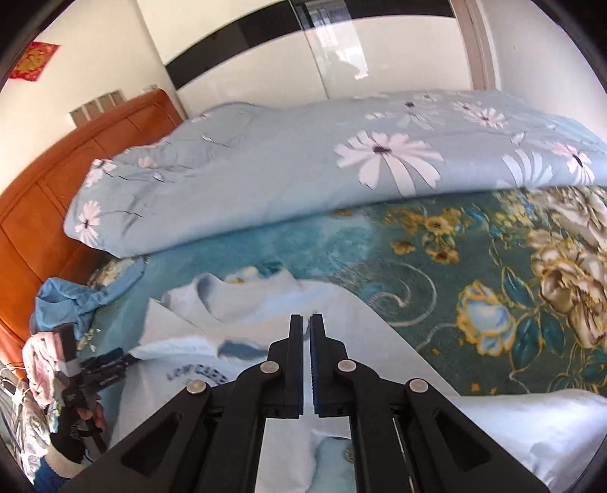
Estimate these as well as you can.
Judging by depth only, is the spot at (228, 310) nearer to the viewer than the spot at (147, 274)? (yes/no)
=> Yes.
Need to know if the spot at (269, 92) is further from the camera than the spot at (243, 327). (yes/no)
=> Yes.
What's the distance from my viewpoint to the spot at (213, 244)? (Unit: cm) Number only.
=> 45.9
From the camera's viewpoint, is the spot at (266, 232) closer in than the spot at (322, 372)? (yes/no)
=> No.
